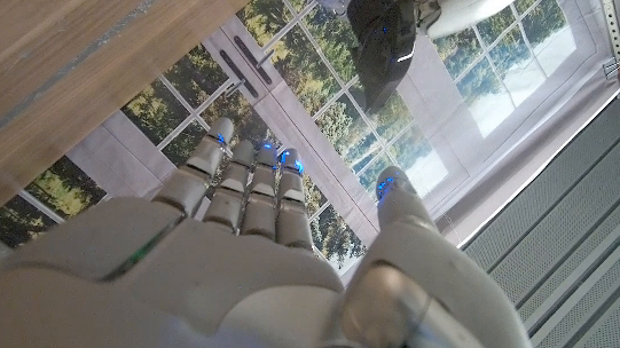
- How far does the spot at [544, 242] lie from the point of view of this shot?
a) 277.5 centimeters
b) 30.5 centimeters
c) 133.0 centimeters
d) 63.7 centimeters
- c)
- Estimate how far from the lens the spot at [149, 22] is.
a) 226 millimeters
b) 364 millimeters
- b)
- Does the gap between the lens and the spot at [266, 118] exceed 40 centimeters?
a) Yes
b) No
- a)
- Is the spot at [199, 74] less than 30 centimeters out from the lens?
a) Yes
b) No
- b)
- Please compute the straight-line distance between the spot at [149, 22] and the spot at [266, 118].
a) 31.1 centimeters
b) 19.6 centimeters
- a)
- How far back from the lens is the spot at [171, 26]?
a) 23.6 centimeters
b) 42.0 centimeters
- b)
